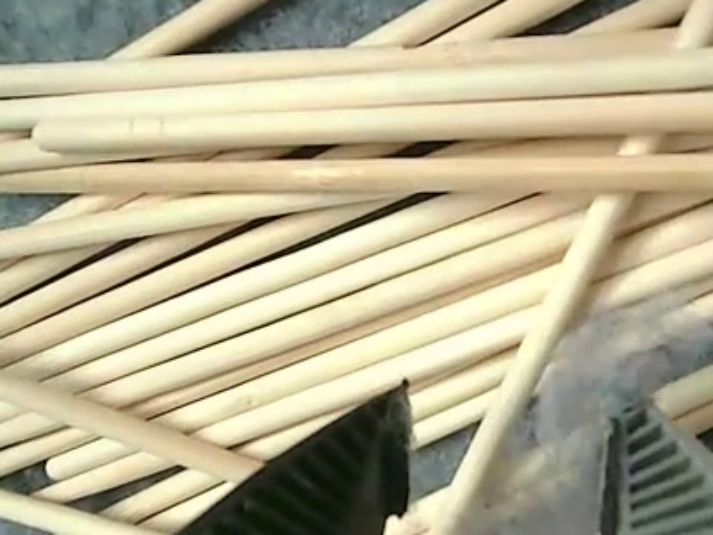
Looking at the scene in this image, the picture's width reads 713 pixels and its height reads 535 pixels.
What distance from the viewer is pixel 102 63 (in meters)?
0.15

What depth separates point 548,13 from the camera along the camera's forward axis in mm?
128

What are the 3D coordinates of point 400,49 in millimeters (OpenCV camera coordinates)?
(7, -36, 135)

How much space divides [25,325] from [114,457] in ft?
0.11

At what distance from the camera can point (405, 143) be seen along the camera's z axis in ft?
0.46

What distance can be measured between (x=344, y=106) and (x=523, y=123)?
0.102 feet

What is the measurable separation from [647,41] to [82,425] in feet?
0.41

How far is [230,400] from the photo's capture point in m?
0.17

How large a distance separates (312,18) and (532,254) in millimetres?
56

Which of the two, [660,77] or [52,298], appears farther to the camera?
[52,298]

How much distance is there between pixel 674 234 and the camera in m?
0.13

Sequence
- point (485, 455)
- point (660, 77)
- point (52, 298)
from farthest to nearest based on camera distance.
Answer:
point (52, 298), point (485, 455), point (660, 77)

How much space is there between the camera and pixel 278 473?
0.11 meters

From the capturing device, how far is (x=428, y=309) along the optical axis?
0.15 m

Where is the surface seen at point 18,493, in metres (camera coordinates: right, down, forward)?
(-0.075, 0.050, 0.188)

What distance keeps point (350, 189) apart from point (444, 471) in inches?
2.44

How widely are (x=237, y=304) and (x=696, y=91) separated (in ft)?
0.29

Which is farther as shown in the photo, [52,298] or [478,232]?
[52,298]

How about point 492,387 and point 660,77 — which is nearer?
point 660,77

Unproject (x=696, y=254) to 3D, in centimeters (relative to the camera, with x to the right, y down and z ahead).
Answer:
(5.6, -0.2, 12.8)

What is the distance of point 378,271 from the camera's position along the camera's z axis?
0.14m

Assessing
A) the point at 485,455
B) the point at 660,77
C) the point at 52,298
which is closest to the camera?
the point at 660,77

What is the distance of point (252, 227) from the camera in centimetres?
15.4
